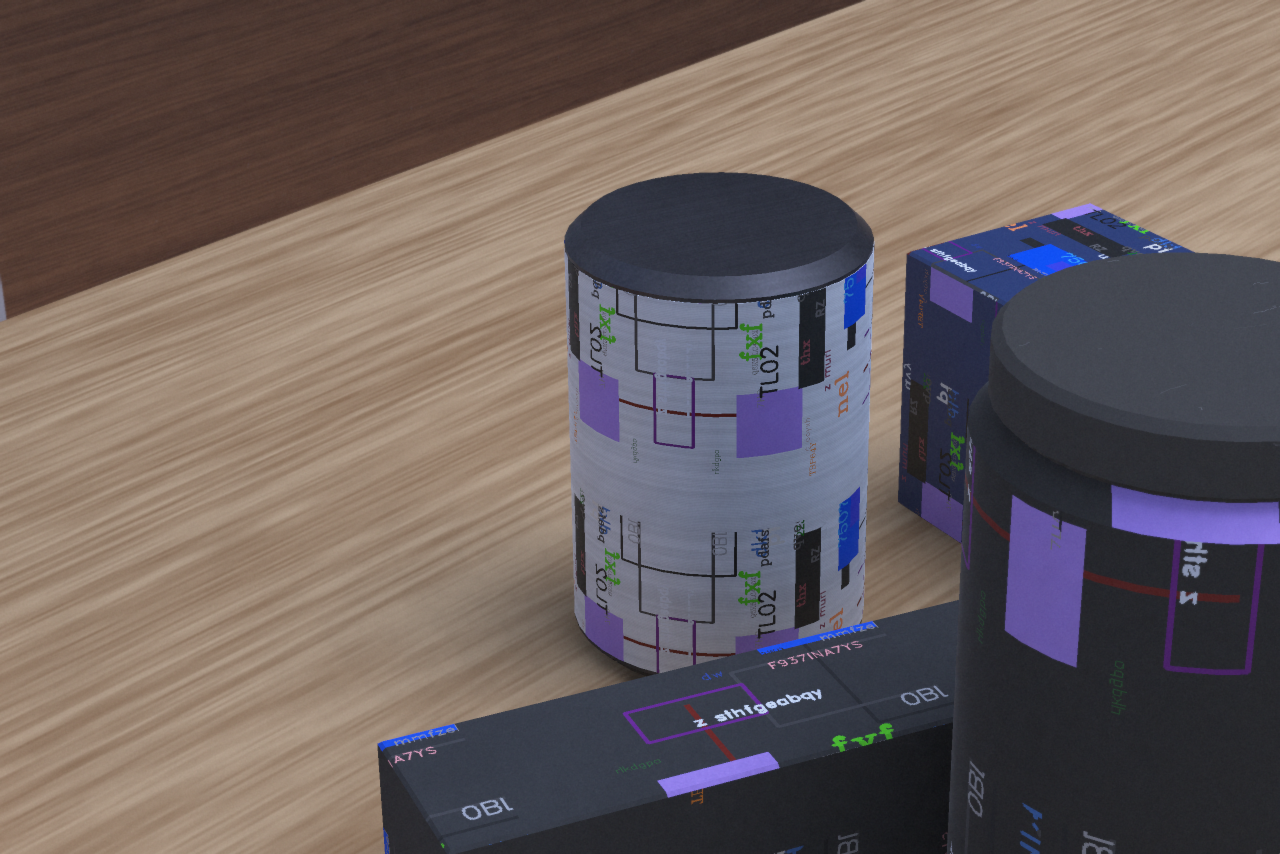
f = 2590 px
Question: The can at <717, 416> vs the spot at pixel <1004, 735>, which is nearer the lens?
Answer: the spot at pixel <1004, 735>

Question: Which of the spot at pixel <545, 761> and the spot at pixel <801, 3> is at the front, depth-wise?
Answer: The spot at pixel <545, 761> is closer.

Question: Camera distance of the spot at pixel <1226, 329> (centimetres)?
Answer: It's 47.9 centimetres away.

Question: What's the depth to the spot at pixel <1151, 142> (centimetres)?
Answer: That's 97.6 centimetres.

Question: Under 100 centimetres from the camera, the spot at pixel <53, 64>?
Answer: no

